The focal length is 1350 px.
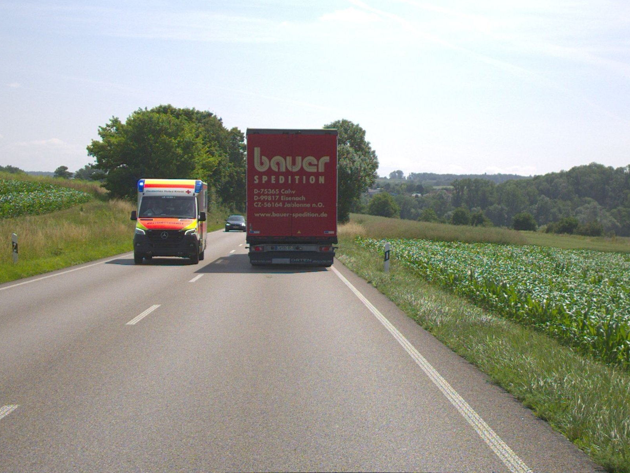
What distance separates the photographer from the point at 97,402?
11.0m

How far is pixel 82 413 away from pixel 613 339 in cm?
1227

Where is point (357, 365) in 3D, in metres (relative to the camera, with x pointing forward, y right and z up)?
(13.68, 0.43, -1.30)

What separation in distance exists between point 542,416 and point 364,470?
8.53 ft

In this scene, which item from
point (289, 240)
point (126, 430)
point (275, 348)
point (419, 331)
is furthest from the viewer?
point (289, 240)

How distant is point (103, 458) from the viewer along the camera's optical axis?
8.41 m

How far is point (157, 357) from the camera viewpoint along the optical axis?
14.5 metres

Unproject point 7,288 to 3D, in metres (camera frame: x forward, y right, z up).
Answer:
(26.92, -6.13, -1.02)

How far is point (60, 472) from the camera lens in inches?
316

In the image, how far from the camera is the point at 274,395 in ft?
37.2

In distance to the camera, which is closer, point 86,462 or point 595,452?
point 86,462

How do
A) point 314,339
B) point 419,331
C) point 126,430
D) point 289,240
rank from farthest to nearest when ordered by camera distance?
point 289,240 > point 419,331 > point 314,339 > point 126,430

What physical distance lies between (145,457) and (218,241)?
3852 centimetres

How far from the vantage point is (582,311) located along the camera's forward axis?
2563cm

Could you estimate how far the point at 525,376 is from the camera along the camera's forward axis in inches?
463

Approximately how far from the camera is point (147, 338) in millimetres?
16535

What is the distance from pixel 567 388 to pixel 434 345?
5751 millimetres

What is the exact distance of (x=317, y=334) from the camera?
679 inches

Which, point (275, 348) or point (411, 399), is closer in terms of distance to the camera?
point (411, 399)

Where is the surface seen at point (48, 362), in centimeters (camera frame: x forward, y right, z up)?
(1381, -272, -128)

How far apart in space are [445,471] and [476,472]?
0.60 feet

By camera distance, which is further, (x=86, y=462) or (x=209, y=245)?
(x=209, y=245)

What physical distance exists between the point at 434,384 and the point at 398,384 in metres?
0.34
